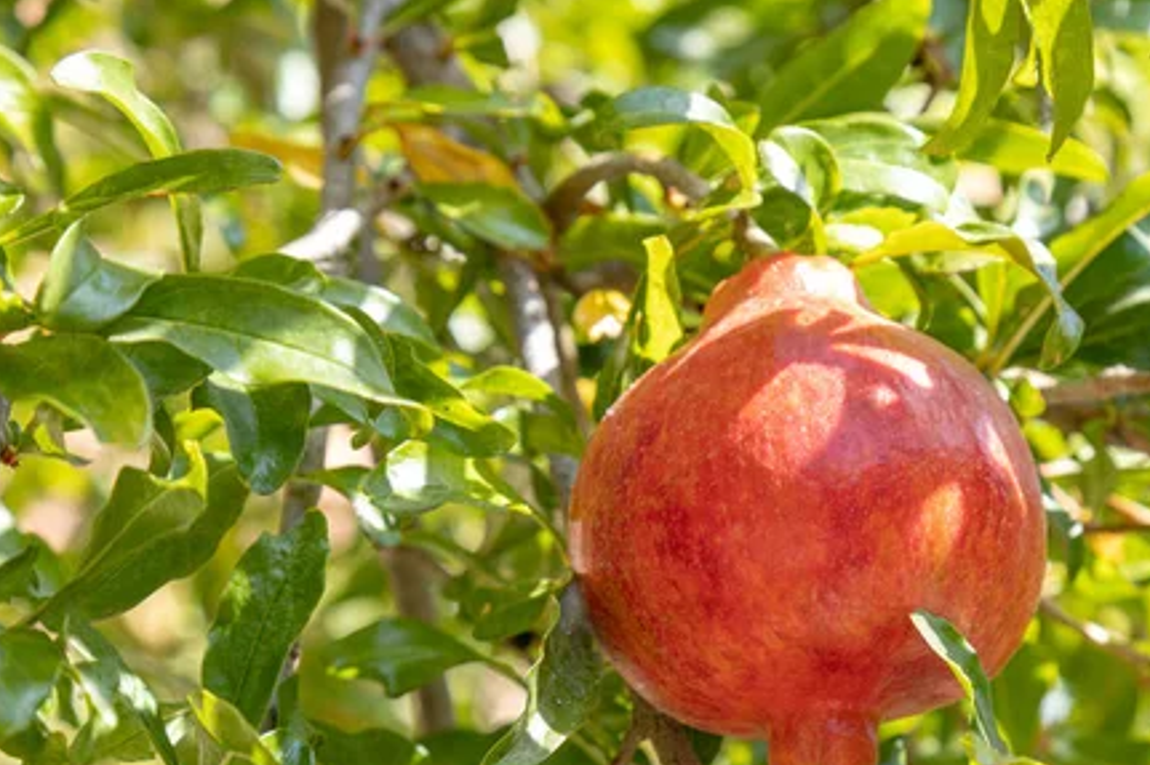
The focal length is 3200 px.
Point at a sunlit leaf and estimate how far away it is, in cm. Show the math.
Pixel: (265, 614)
Opposite edges: (228, 699), (310, 513)
Apparent size = sqrt((310 - 228)**2 + (699 - 513)**2) = 203 px
Real size ~ 3.7 cm
Distance from the camera = focal length * real size / apparent size = 3200 * 3.7 / 203 = 58.3 cm
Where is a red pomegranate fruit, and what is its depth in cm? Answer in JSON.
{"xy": [807, 529], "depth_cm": 52.6}
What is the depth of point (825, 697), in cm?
54.4
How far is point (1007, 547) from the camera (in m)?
0.547
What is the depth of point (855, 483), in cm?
52.9
